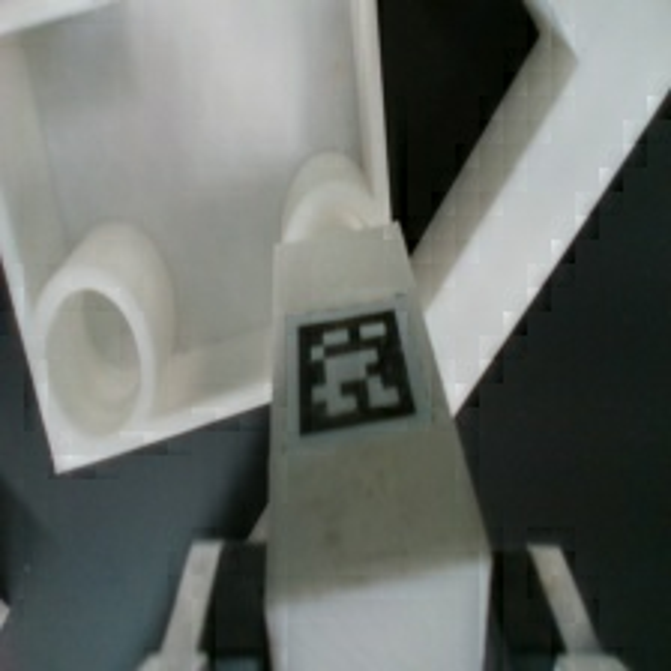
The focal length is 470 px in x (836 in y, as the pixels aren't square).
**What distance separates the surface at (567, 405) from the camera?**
about 17.4cm

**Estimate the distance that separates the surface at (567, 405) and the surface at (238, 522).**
about 13.0cm

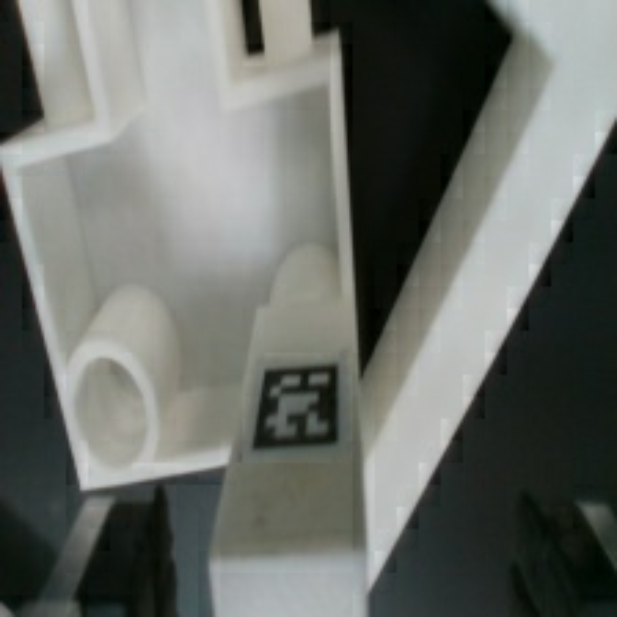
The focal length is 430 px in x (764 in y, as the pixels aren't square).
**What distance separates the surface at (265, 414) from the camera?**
about 10.2cm

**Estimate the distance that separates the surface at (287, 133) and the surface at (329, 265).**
about 2.9cm

